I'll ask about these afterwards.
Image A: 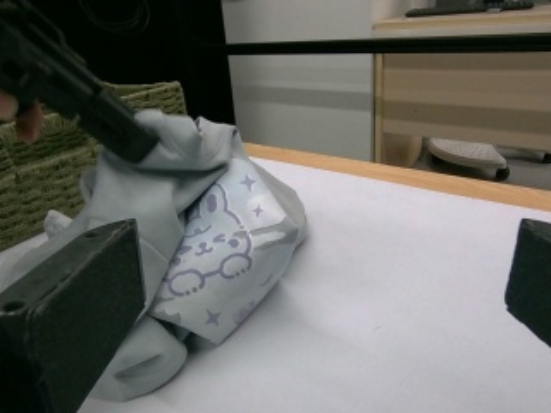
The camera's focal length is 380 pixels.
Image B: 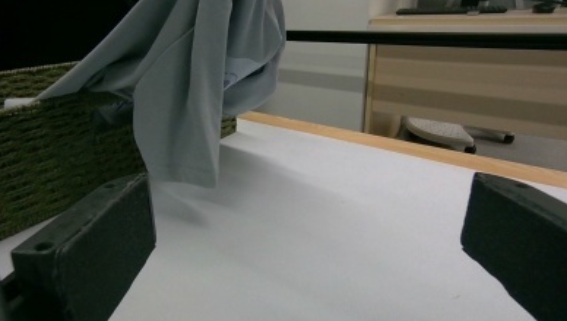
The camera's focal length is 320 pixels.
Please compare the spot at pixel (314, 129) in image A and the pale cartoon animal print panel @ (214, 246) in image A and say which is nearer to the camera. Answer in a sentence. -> Of the spot at pixel (314, 129) in image A and the pale cartoon animal print panel @ (214, 246) in image A, the lower depth value goes to the pale cartoon animal print panel @ (214, 246) in image A.
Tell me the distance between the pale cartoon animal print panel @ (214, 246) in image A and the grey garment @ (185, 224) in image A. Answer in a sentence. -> The 3D distance between the pale cartoon animal print panel @ (214, 246) in image A and the grey garment @ (185, 224) in image A comes to 0.028 m.
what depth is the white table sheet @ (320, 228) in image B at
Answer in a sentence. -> The distance from the camera to the white table sheet @ (320, 228) in image B is 0.306 m.
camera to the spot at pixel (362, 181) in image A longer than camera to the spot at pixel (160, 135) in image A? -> Yes
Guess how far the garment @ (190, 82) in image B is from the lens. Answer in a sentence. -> The distance from the camera to the garment @ (190, 82) in image B is 0.279 m.
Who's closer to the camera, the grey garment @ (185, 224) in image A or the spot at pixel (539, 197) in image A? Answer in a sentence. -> Of the grey garment @ (185, 224) in image A and the spot at pixel (539, 197) in image A, the camera is closer to the grey garment @ (185, 224) in image A.
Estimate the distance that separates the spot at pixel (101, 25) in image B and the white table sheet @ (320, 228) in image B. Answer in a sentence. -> The vector from the spot at pixel (101, 25) in image B to the white table sheet @ (320, 228) in image B has a length of 1.436 m.
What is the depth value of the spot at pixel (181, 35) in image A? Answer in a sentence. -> The picture puts the spot at pixel (181, 35) in image A at a depth of 1.541 m.
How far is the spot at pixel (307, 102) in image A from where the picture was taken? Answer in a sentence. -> In camera coordinates, the spot at pixel (307, 102) in image A has a depth of 1.679 m.
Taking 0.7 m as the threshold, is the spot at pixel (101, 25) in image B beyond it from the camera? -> Yes
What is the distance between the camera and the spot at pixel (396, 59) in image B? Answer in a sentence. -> Judging by eye, the spot at pixel (396, 59) in image B is 1.415 m from the camera.
